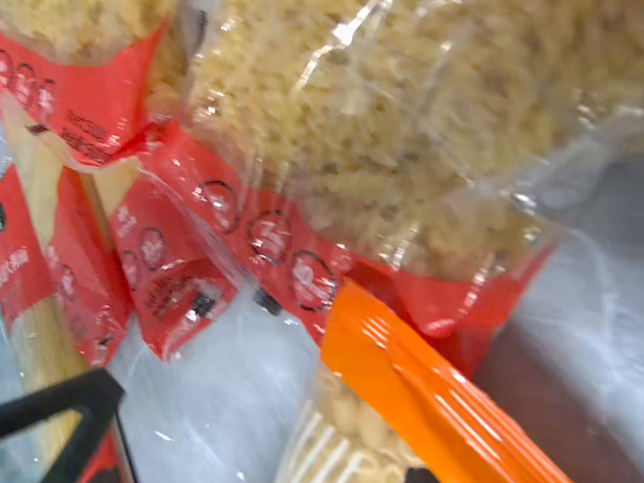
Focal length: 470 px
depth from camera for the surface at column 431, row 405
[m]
That's 0.15 meters.

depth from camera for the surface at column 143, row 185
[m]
That's 0.23 meters.

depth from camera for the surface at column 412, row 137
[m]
That's 0.15 meters.

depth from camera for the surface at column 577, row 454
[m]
That's 0.16 meters.

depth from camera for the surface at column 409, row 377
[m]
That's 0.15 meters.

